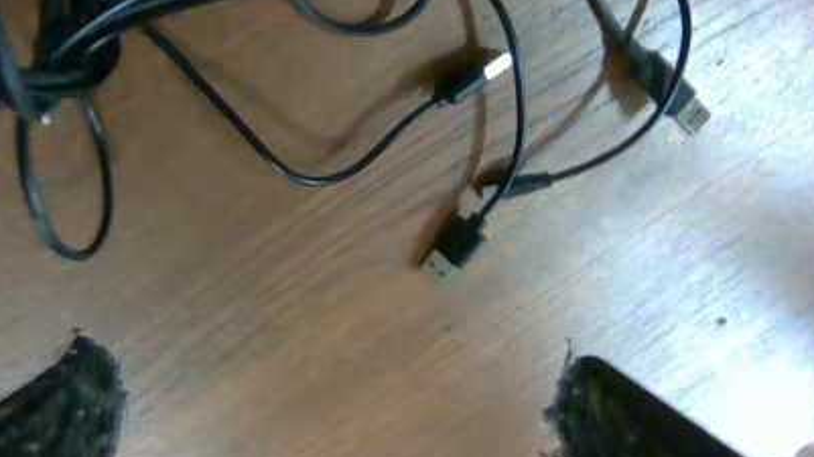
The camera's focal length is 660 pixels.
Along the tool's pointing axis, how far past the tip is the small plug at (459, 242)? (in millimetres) approx. 160 millimetres
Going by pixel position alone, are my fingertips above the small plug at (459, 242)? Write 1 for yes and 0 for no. 0
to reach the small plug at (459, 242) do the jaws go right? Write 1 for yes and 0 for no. 1
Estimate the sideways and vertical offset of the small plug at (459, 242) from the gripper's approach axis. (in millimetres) right by 44 millimetres; down by 82 millimetres
